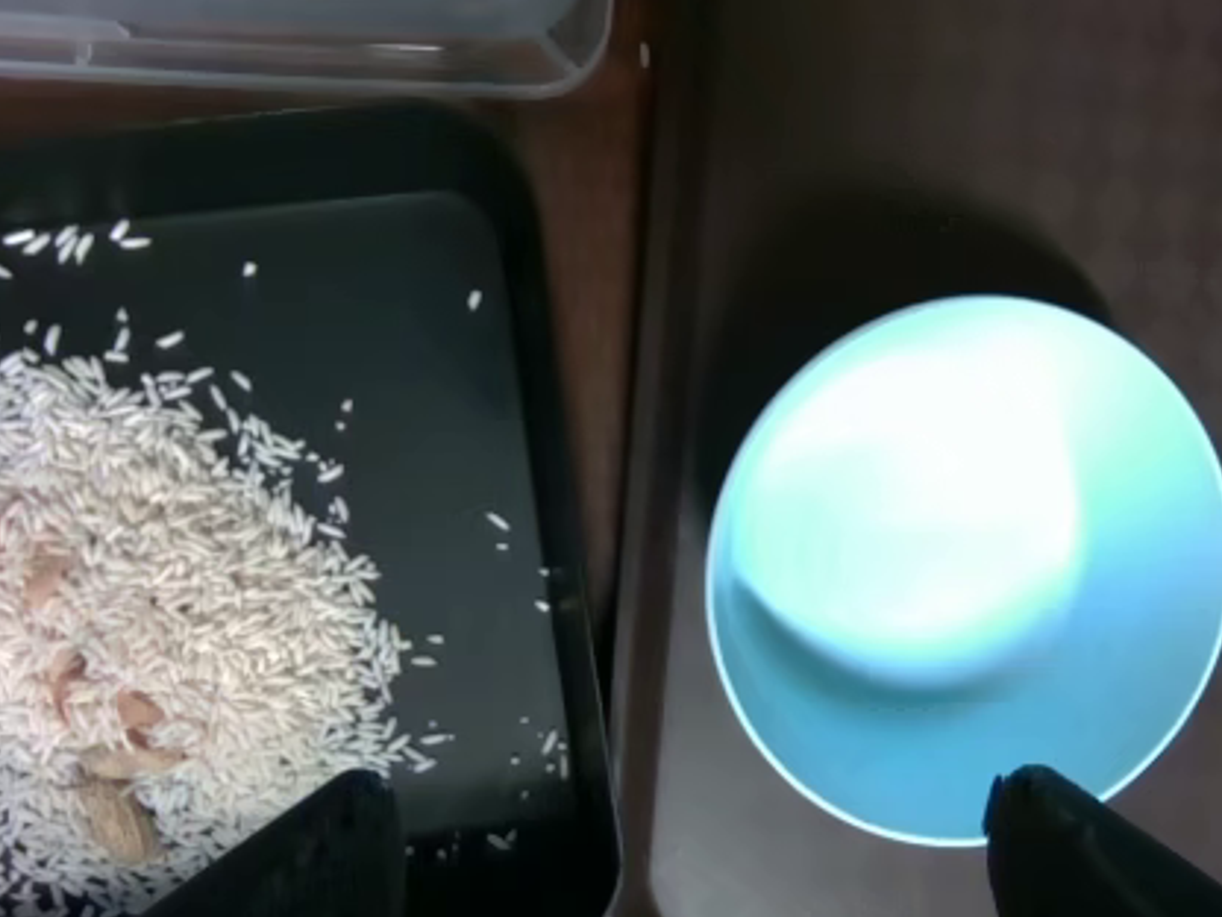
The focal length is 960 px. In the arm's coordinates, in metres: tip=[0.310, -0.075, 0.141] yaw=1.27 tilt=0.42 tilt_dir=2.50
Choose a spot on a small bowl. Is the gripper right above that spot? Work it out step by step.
Small bowl: at (970, 568)
Where the gripper would land: (595, 575)
Gap right in the picture ≈ 0.100 m
Gap up in the picture ≈ 0.002 m
Picture right, in the arm's axes = (cos(yaw), sin(yaw)) = (cos(1.27), sin(1.27)) = (0.296, 0.955)
Picture up, in the arm's axes = (-sin(yaw), cos(yaw)) = (-0.955, 0.296)
Move = gap right × picture right + gap up × picture up = 0.100 × (0.296, 0.955) + 0.002 × (-0.955, 0.296) = (0.028, 0.096) m
Goal = tip + move = (0.310, -0.075) + (0.028, 0.096) = (0.338, 0.021) m
Length of the move = √(0.028² + 0.096²) = 0.100 m
Lined up (within 0.02 m)? 0.100 ≥ 0.02, so no
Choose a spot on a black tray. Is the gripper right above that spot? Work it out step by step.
Black tray: at (330, 274)
Where the gripper would land: (595, 575)
Gap right in the picture ≈ -0.065 m
Gap up in the picture ≈ 0.074 m
Picture right, in the arm's axes = (cos(yaw), sin(yaw)) = (cos(1.27), sin(1.27)) = (0.296, 0.955)
Picture up, in the arm's axes = (-sin(yaw), cos(yaw)) = (-0.955, 0.296)
Move = gap right × picture right + gap up × picture up = -0.065 × (0.296, 0.955) + 0.074 × (-0.955, 0.296) = (-0.090, -0.040) m
Goal = tip + move = (0.310, -0.075) + (-0.090, -0.040) = (0.220, -0.115) m
Length of the move = √((-0.090)² + (-0.040)²) = 0.098 m
Lined up (within 0.02 m)? 0.098 ≥ 0.02, so no
